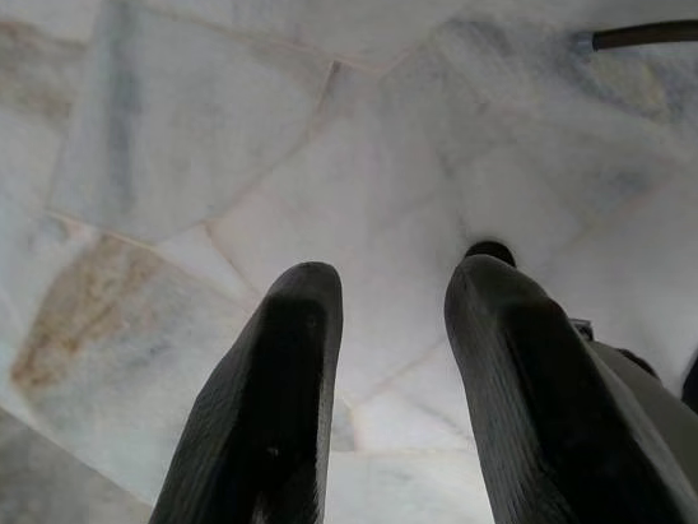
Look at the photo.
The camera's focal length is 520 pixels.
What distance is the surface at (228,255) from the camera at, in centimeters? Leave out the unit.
73.0
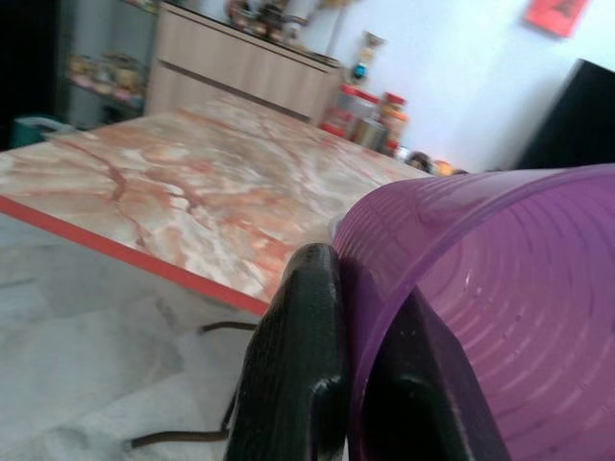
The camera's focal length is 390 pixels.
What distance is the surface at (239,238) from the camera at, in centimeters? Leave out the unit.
45.2
